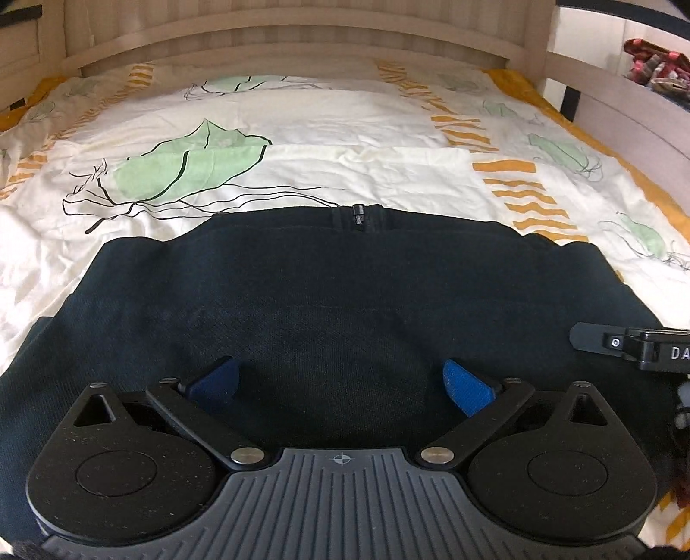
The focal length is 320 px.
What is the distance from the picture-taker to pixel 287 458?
0.061 m

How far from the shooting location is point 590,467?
45mm

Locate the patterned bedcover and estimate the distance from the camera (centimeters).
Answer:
(345, 129), 45.0 centimeters

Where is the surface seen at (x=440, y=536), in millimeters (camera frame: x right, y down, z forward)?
(16, 40, 39)

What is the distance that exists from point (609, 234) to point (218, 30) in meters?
1.240

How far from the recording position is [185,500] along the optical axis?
0.044 m

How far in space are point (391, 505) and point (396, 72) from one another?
1.033 meters

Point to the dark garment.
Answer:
(337,293)

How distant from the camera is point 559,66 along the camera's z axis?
694 millimetres

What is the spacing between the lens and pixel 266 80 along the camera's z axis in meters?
0.642

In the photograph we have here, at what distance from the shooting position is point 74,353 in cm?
15.1

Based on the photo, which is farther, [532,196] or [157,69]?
[157,69]

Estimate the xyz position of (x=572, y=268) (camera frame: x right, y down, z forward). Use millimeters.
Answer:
(169, -15, 190)

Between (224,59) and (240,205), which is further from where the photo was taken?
(224,59)

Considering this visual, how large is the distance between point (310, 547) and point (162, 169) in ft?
1.364

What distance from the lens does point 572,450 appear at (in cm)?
5.2

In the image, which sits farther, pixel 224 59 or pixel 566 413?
pixel 224 59

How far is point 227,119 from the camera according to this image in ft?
1.531

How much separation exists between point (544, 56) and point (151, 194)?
1.277 m
